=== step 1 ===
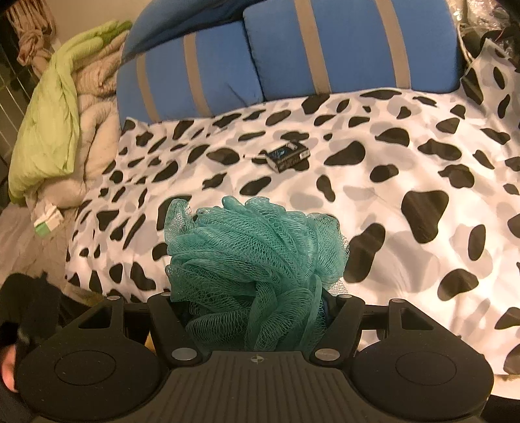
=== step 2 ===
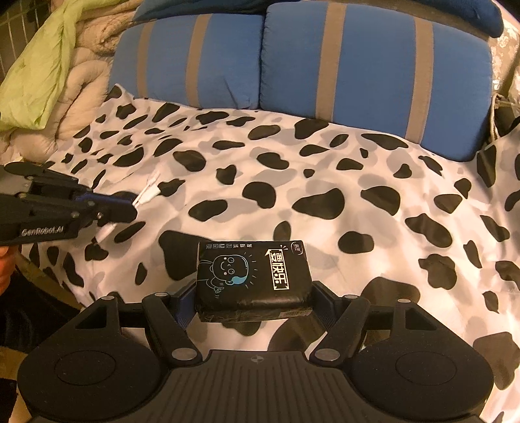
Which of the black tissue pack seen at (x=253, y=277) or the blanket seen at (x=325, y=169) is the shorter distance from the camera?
the black tissue pack

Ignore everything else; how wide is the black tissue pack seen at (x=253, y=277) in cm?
6.0cm

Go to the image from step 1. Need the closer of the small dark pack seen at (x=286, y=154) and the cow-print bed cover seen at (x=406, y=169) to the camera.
the cow-print bed cover

